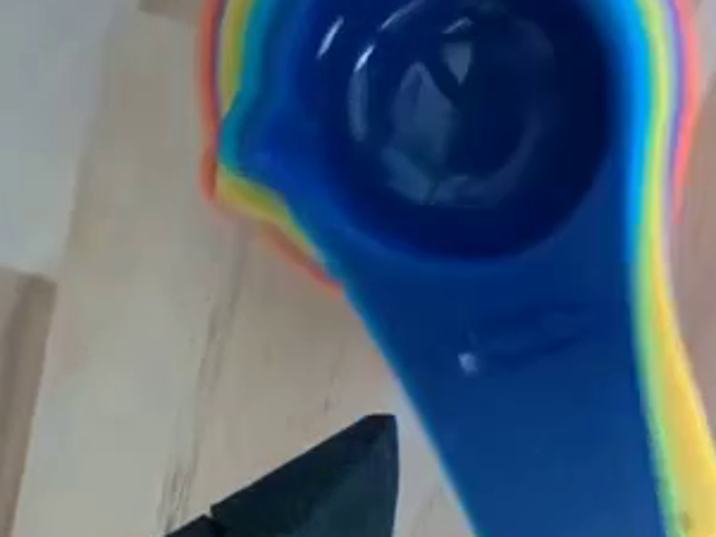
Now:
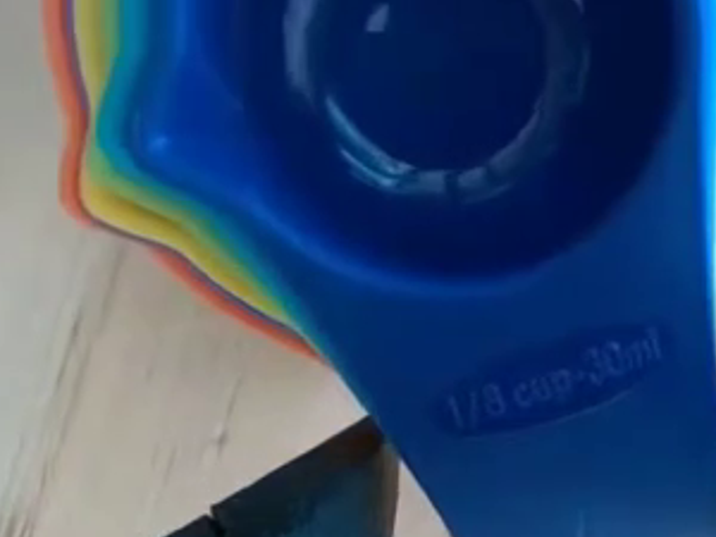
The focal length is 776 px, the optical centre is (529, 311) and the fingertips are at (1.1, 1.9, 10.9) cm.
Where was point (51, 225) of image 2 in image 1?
[191, 242]
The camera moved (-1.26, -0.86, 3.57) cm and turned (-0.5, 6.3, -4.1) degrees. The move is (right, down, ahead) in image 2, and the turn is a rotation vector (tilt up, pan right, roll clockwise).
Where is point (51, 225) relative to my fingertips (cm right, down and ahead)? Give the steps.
Same point in image 1: (191, 242)
Lens distortion: small
With the camera's turn undone = (191, 242) rotated by (0.5, -6.3, 4.1) degrees = (90, 203)
Shift in x = 90 - 51 = 39 px
Pixels from centre = 90 - 529 = -439 px
Depth = (focal length * move right - pixels from centre * move ahead) / shift = (776 * (-1.26) - (-439) * 3.57) / 39 = (-977.76 - (-1567.23)) / 39 = 589.47 / 39 = 15.1 cm
Right of the camera = (x - centre x) * depth / focal length = (51 - 529) * 15.1 / 776 = -9.3 cm
Down from the camera = (y - centre y) * depth / focal length = (225 - 311) * 15.1 / 776 = -1.7 cm
Offset = (right, down, depth) - fingertips = (-9.3, -1.7, 15.1) - (1.1, 1.9, 10.9) = (-10.4, -3.6, 4.2) cm
Between the fingers? no
